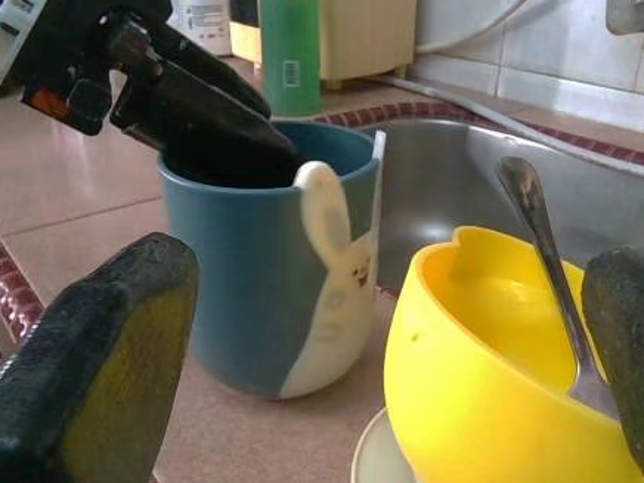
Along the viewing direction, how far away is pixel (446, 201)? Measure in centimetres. 68.5 centimetres
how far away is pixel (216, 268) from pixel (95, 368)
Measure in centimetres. 14.6 centimetres
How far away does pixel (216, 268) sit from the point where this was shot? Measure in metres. 0.207 metres
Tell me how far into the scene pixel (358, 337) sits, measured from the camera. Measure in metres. 0.233 metres
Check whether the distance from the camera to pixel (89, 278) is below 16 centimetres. yes
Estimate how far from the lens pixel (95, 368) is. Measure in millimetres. 62 millimetres
